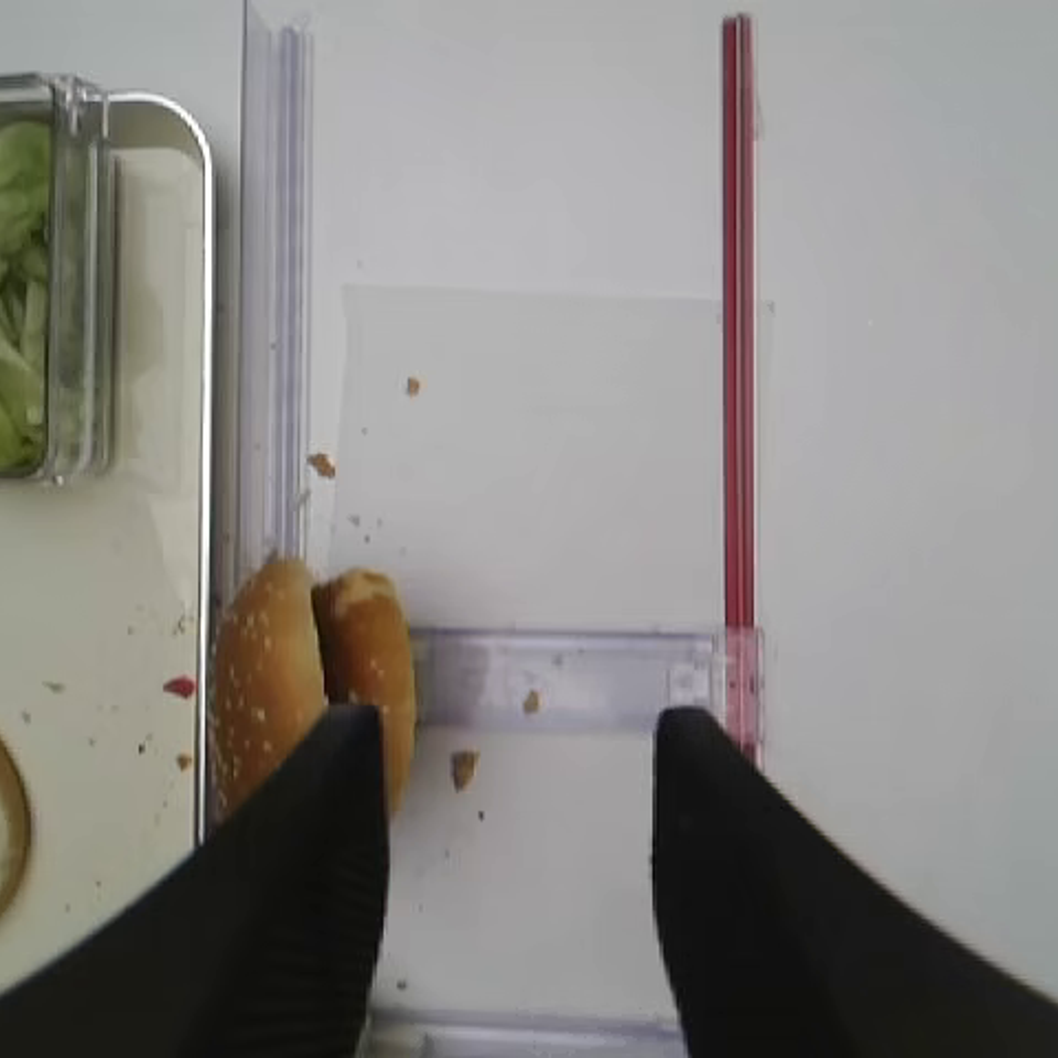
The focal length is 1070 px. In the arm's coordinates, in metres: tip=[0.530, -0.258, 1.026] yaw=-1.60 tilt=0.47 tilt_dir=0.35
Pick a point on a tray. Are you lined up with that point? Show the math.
Tray: at (38, 605)
Going straight down, the gripper lands at: (650, 629)
Gap right in the picture ≈ -0.226 m
Gap up in the picture ≈ 0.005 m
Picture right, in the arm's axes = (cos(yaw), sin(yaw)) = (cos(-1.60), sin(-1.60)) = (-0.029, -1.000)
Picture up, in the arm's axes = (-sin(yaw), cos(yaw)) = (1.000, -0.029)
Move = gap right × picture right + gap up × picture up = -0.226 × (-0.029, -1.000) + 0.005 × (1.000, -0.029) = (0.012, 0.226) m
New position = tip + move = (0.530, -0.258) + (0.012, 0.226) = (0.542, -0.032) m
Length of the move = √(0.012² + 0.226²) = 0.226 m
Lined up (within 0.02 m)? 0.226 ≥ 0.02, so no
